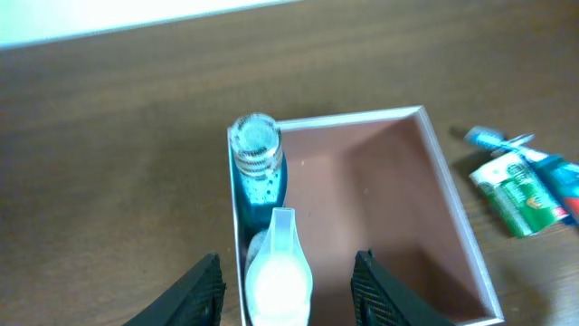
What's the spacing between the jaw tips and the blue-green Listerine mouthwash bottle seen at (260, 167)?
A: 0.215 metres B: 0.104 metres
B
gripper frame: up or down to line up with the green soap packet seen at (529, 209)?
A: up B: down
B
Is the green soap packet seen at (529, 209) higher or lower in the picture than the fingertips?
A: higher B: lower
A
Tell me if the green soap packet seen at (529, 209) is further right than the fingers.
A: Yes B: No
A
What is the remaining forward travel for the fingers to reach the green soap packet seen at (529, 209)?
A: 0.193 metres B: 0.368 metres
A
